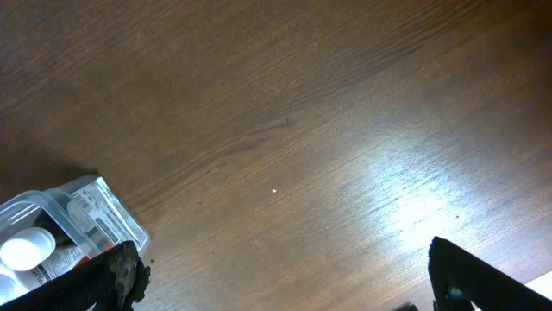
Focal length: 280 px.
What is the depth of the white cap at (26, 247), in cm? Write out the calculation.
Real size ≈ 2.9 cm
Edges: (17, 233), (38, 263)
Size in the image = sqrt((38 - 17)^2 + (263 - 233)^2) = 37 px
Depth = focal length * real size / size in the image = 280 * 2.9 / 37 = 21.9 cm
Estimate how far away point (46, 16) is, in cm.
28.7
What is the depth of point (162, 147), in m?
0.325
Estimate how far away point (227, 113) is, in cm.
32.1
